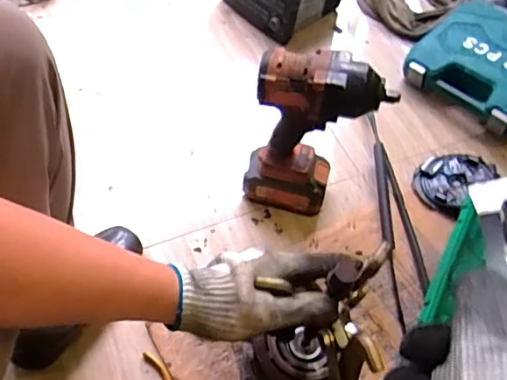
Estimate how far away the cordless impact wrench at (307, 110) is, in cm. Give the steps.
Opposite edges: (316, 49), (314, 216)
Physical span across the line of sight ~ 24.1 cm
Apparent span = sqrt((316 - 314)**2 + (216 - 49)**2) = 167 px
Focal length ~ 510 px
Distance from the camera = focal length * physical span / apparent span = 510 * 24.1 / 167 = 73.6 cm
